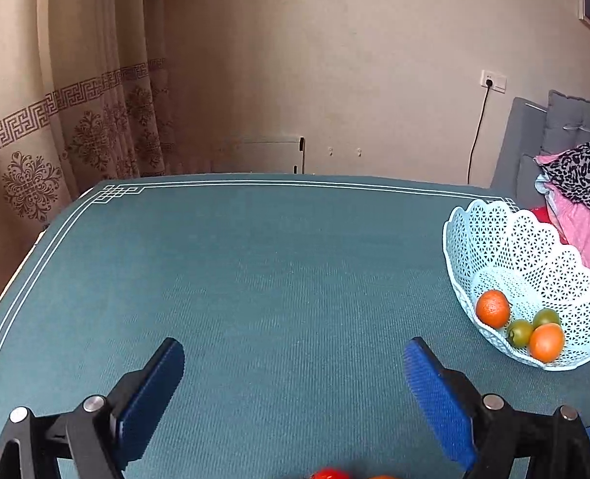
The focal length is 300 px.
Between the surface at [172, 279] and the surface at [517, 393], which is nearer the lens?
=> the surface at [517, 393]
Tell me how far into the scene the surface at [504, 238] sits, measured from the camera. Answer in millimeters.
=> 307 millimetres
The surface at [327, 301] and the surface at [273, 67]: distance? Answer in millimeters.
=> 1184 millimetres
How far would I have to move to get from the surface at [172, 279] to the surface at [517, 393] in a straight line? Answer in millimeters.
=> 355 millimetres
